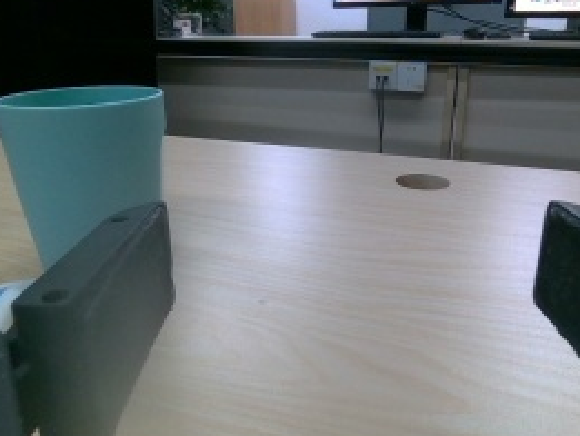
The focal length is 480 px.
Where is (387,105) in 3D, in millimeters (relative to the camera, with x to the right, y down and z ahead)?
(300, -343, 1449)

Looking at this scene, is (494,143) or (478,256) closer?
(478,256)

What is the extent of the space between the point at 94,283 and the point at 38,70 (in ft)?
4.17

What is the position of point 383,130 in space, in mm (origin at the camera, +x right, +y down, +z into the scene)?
(291, -273, 1479)

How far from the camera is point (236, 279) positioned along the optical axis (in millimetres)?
278

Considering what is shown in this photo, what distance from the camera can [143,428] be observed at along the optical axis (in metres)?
0.18

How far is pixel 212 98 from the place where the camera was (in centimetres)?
166.5

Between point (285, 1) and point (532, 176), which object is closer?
point (532, 176)

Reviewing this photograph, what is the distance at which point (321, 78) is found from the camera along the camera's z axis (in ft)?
4.89

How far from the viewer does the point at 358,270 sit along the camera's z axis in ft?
0.93

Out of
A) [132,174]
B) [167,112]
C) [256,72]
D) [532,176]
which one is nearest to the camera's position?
[132,174]

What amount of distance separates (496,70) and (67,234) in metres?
1.33

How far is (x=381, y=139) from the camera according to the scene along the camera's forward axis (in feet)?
4.89

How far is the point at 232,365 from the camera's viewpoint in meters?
0.21

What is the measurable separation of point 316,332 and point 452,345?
6.2 cm

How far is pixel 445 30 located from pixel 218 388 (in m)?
1.80

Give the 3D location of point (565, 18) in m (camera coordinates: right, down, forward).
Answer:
(0.858, -0.619, 1.429)

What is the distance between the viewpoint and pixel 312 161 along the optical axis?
1.675ft

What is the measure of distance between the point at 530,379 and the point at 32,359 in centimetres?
19.0

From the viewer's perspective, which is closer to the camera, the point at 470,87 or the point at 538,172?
the point at 538,172

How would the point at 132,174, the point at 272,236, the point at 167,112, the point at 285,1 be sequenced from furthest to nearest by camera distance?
the point at 285,1
the point at 167,112
the point at 272,236
the point at 132,174

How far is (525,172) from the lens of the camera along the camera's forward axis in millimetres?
459

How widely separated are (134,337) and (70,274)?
16 millimetres
